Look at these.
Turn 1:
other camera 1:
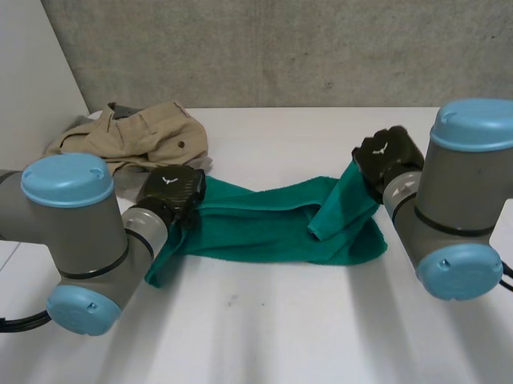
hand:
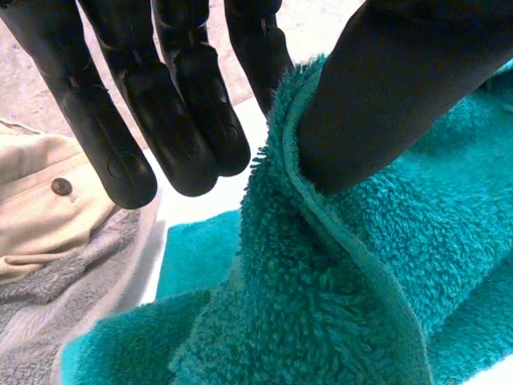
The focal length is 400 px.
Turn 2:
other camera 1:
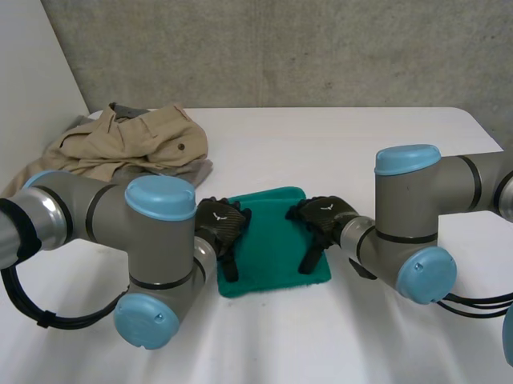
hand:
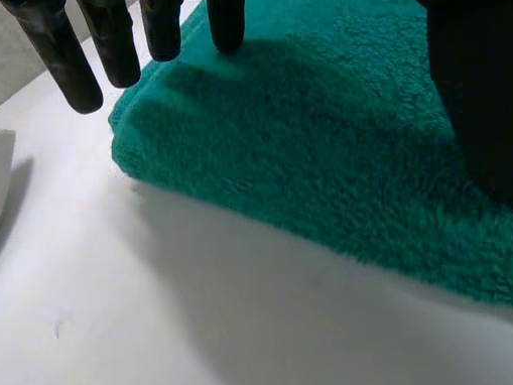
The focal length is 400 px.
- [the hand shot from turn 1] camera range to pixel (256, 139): 48.7 cm.
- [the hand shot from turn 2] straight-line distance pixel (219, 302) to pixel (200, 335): 1.3 cm.
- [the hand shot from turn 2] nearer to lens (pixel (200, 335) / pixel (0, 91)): Pixel (200, 335).
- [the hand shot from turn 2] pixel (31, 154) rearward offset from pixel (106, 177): 8.5 cm.
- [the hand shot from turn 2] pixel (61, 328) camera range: 16.1 cm.
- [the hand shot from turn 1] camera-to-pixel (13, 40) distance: 53.2 cm.
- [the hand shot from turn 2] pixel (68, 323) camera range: 16.2 cm.
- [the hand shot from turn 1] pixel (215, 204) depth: 35.6 cm.
